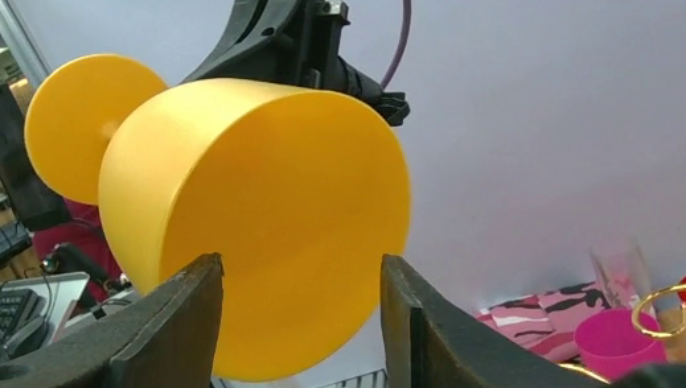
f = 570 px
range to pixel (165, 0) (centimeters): 83.1
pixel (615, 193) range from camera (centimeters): 85.9
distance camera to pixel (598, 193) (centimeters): 86.2
